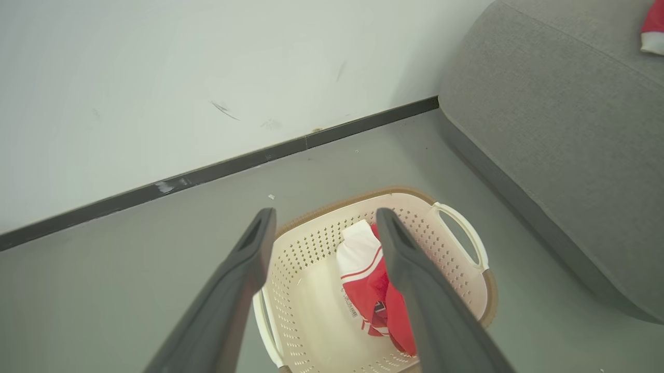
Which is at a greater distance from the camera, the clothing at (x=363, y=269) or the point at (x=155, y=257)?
The point at (x=155, y=257).
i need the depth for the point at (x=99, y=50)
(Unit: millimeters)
356 mm.
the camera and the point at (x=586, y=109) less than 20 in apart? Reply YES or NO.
YES.
